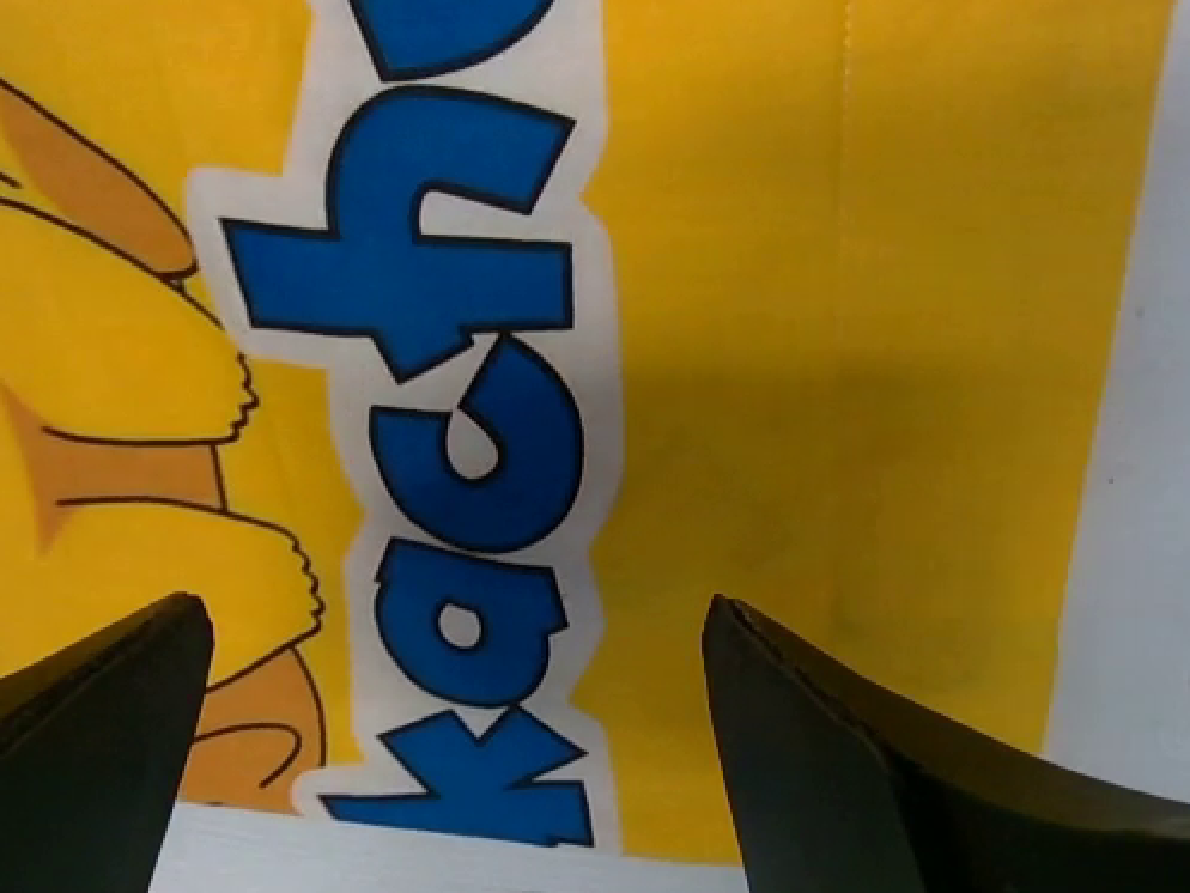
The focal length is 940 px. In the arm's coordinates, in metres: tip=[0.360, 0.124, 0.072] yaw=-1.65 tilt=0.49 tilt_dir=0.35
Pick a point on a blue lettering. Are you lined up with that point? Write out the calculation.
Blue lettering: at (393, 286)
Spot straight below the gripper: (525, 480)
Gap right in the picture ≈ -0.028 m
Gap up in the picture ≈ 0.040 m
Picture right, in the arm's axes = (cos(yaw), sin(yaw)) = (cos(-1.65), sin(-1.65)) = (-0.079, -0.997)
Picture up, in the arm's axes = (-sin(yaw), cos(yaw)) = (0.997, -0.079)
Move = gap right × picture right + gap up × picture up = -0.028 × (-0.079, -0.997) + 0.040 × (0.997, -0.079) = (0.042, 0.025) m
Target = tip + move = (0.360, 0.124) + (0.042, 0.025) = (0.402, 0.149) m
Distance to move = √(0.042² + 0.025²) = 0.049 m
Lined up (within 0.02 m)? 0.049 ≥ 0.02, so no
